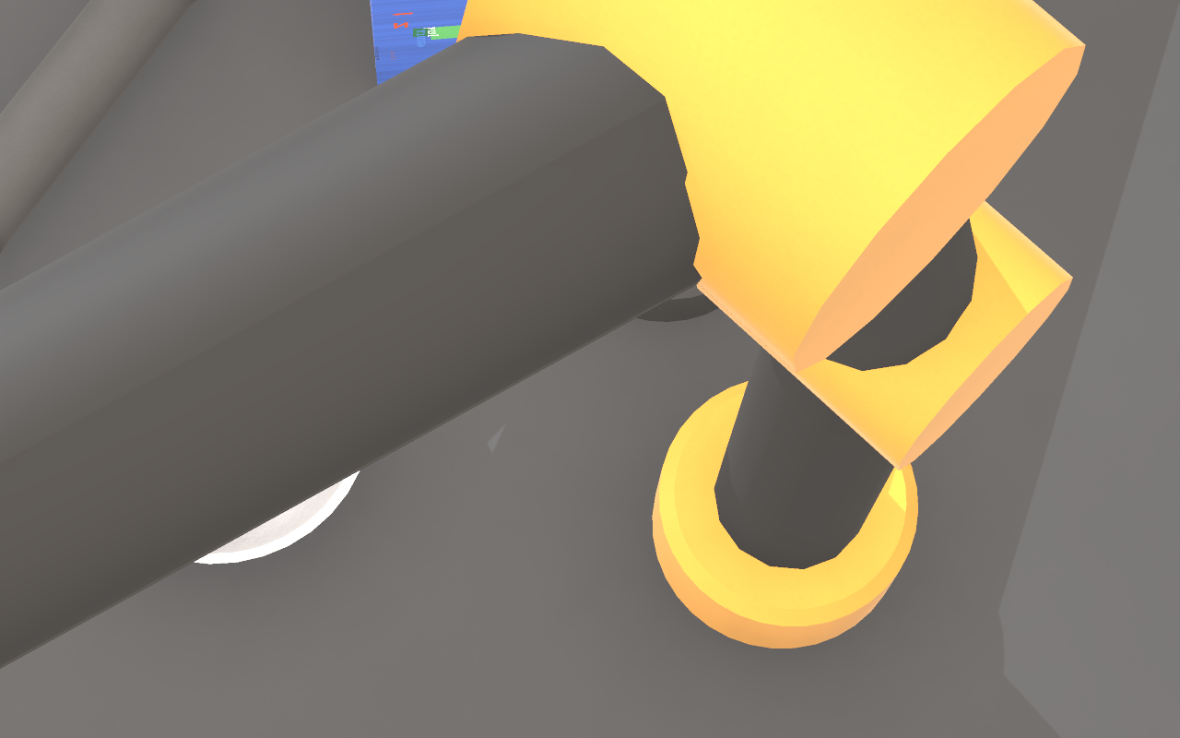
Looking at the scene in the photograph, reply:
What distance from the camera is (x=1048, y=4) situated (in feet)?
2.638

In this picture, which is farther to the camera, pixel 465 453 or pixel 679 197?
pixel 465 453

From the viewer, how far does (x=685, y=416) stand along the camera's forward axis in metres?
0.752

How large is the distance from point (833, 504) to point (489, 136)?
34.4cm

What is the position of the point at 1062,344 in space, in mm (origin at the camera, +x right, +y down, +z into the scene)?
(143, -7, 766)

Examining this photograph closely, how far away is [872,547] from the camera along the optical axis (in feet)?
2.313

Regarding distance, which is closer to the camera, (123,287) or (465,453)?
(123,287)

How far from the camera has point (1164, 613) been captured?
0.739m

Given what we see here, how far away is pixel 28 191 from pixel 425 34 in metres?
0.126

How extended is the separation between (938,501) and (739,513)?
3.58 inches

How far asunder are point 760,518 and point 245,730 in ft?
0.532

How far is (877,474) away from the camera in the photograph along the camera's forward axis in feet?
2.060

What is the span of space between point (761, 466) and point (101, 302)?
34.3cm

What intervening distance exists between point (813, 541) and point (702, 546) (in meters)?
0.040

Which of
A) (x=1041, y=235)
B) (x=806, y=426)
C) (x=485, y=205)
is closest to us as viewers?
(x=485, y=205)

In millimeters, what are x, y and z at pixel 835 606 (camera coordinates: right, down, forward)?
(68, 66, 700)

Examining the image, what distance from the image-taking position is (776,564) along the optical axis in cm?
69.9

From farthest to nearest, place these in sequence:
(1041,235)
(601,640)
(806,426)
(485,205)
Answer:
(1041,235) > (601,640) > (806,426) > (485,205)

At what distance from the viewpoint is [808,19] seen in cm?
30.5

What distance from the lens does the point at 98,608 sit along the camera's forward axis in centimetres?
32.2

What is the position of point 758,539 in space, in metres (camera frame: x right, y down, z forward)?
(0.046, 0.046, 0.686)

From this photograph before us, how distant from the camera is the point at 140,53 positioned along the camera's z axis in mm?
764

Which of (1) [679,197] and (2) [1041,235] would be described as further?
(2) [1041,235]
